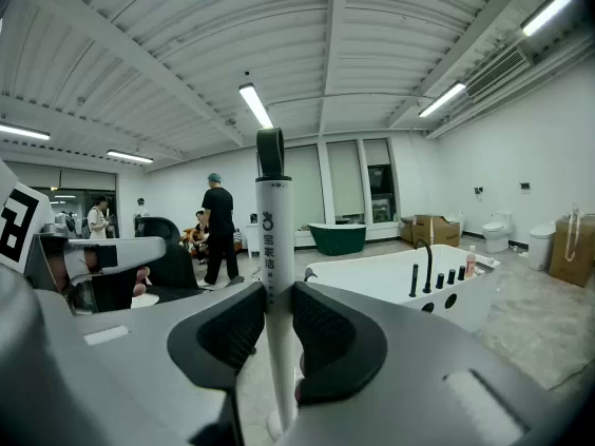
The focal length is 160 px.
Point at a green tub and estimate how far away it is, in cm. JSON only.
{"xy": [337, 240], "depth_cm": 283.2}
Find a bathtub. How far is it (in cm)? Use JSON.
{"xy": [358, 275], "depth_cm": 116.1}
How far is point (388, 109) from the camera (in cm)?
253.2
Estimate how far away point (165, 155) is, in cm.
319.6
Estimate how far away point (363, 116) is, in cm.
288.2
